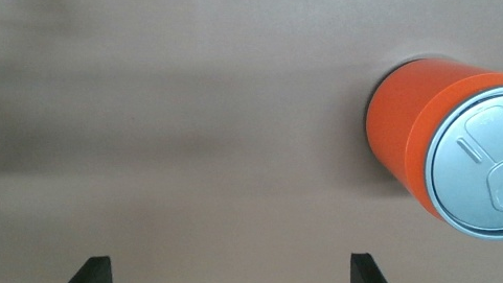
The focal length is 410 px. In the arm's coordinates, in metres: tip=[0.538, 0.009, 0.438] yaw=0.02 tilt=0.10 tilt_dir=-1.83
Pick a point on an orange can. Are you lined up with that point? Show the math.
Orange can: at (487, 147)
Going straight down, the gripper lands at: (256, 91)
Error right in the image ≈ 0.236 m
Error up in the image ≈ -0.028 m
Image right, in the arm's axes = (cos(yaw), sin(yaw)) = (cos(0.02), sin(0.02)) = (1.000, 0.020)
Image up, in the arm's axes = (-sin(yaw), cos(yaw)) = (-0.020, 1.000)
Move = error right * image right + error up * image up = 0.236 * (1.000, 0.020) + (-0.028) * (-0.020, 1.000) = (0.237, -0.023) m
Goal = tip + move = (0.538, 0.009) + (0.237, -0.023) = (0.775, -0.014) m
Distance to move = sqrt(0.237^2 + (-0.023)^2) = 0.238 m
Lined up (within 0.02 m)? 0.238 >= 0.02, so no
